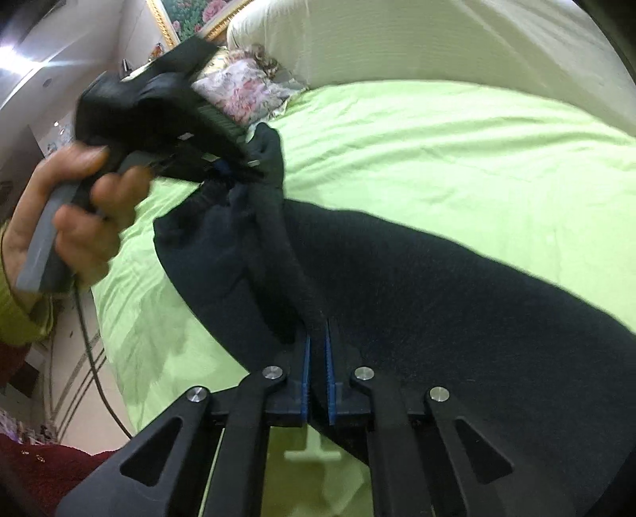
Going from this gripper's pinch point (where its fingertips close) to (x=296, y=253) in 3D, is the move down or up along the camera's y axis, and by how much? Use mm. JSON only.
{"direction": "up", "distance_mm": 44}

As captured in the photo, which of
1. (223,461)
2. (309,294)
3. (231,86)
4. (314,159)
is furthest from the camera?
(231,86)

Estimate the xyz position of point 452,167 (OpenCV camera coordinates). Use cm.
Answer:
(15.2, -10.8, 23.0)

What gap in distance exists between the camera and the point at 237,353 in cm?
15.3

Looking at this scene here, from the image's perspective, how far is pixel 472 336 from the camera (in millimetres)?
111

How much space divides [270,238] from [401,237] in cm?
10.1

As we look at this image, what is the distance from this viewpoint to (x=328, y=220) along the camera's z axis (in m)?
0.191

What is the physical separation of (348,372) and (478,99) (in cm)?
45.6

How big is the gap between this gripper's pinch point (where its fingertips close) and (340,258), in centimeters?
6.0

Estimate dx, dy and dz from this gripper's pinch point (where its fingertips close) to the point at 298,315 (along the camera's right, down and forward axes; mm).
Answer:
(-13, -4, 25)

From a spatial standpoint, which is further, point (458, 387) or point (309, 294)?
point (309, 294)

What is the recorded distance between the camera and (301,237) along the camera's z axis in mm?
189

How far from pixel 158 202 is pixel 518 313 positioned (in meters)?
0.576

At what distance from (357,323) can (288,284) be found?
0.055m

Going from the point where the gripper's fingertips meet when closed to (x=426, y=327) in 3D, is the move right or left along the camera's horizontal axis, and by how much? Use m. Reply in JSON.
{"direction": "right", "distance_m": 0.060}

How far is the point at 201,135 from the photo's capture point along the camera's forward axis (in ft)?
0.450

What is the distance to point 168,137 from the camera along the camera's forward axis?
0.415 ft

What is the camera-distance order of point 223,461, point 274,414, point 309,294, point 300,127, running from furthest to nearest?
point 300,127 > point 309,294 > point 274,414 > point 223,461

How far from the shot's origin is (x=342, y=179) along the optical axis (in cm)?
27.1

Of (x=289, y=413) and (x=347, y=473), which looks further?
(x=347, y=473)

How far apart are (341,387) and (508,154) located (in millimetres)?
323

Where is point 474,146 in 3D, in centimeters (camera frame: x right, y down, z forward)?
(20.1, -15.0, 24.1)

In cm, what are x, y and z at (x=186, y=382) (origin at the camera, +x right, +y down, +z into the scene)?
(-10.4, 9.5, 16.0)

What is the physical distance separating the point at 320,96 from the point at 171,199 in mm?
407

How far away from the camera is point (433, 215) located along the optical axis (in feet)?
0.648

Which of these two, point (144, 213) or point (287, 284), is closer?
point (287, 284)

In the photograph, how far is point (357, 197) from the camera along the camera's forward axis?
24.5cm
